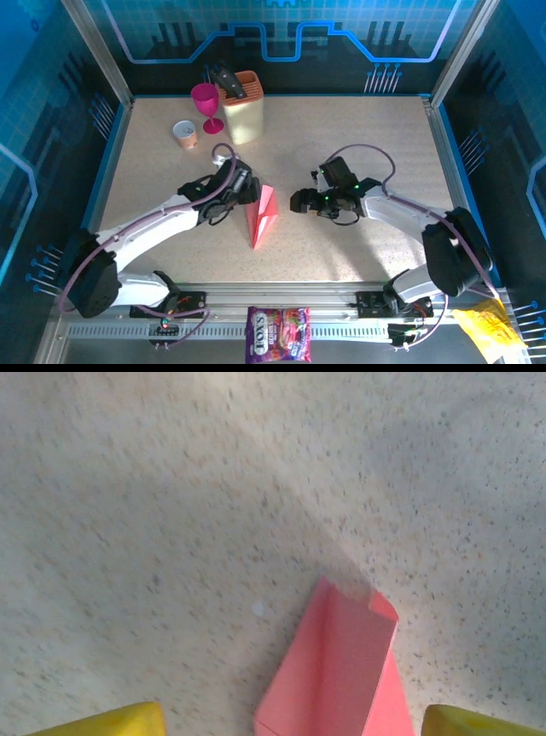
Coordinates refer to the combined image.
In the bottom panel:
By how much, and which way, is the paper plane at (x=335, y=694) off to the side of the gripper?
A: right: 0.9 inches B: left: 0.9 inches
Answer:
A
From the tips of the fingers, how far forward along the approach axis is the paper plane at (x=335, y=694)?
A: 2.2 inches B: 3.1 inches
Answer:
B
